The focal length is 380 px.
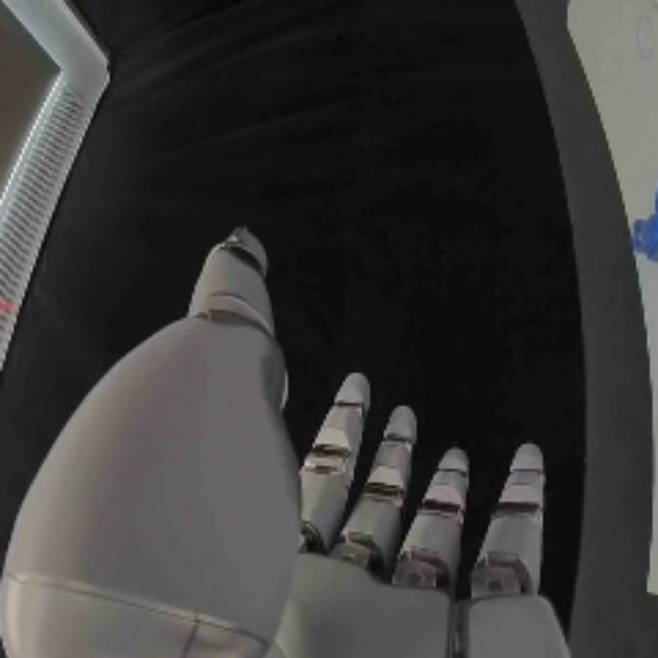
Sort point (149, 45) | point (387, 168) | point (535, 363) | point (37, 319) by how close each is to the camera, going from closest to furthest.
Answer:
point (535, 363), point (387, 168), point (37, 319), point (149, 45)

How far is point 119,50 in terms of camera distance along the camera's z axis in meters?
1.371

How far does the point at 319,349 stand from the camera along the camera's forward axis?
645mm

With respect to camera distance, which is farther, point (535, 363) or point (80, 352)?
point (80, 352)

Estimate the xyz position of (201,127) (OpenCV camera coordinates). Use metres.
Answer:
(-0.360, -0.481, 0.972)

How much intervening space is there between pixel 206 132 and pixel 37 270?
2.701ft

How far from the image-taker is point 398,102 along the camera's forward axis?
2.475 feet

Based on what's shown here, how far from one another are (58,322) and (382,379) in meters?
0.997

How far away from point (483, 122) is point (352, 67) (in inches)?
13.99

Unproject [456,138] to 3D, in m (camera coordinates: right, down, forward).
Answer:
(0.260, -0.296, 0.680)

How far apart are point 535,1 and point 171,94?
1.145 metres

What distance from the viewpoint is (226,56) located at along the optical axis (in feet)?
3.450

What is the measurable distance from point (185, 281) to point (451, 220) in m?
0.582

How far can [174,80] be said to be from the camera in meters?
1.128

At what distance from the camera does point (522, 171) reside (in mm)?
614

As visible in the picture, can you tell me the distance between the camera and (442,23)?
2.573 ft

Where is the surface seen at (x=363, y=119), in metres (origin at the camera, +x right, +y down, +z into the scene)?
(0.086, -0.370, 0.772)

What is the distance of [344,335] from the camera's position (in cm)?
63.7

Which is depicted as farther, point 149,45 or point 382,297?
point 149,45

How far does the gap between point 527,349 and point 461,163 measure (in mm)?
307

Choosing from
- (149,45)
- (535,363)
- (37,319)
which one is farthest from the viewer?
(149,45)

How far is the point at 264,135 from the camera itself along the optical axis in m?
0.863

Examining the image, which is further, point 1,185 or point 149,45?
point 149,45
